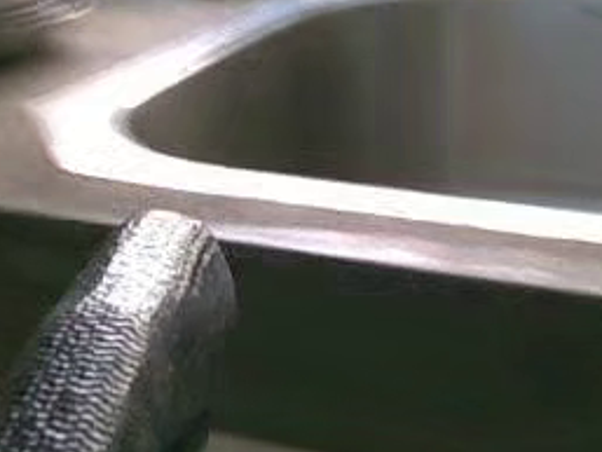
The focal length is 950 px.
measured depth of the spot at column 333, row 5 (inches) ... 26.7
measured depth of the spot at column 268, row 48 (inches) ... 24.1
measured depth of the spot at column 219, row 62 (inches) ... 21.8
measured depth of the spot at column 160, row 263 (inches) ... 3.3
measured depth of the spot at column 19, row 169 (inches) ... 14.7
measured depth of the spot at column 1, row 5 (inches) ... 19.9
